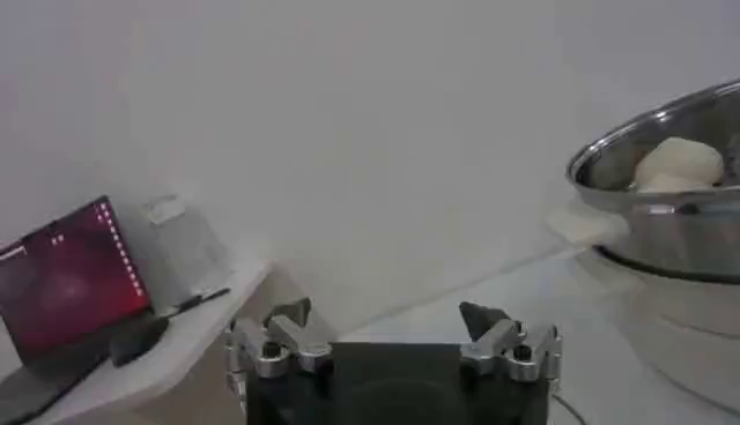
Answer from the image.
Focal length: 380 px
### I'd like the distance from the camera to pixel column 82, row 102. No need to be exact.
About 0.72 m.

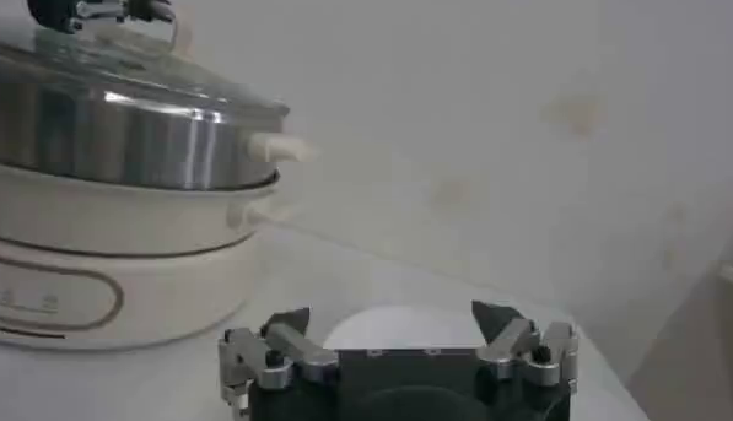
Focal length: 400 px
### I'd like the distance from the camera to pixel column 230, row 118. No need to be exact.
About 0.31 m.

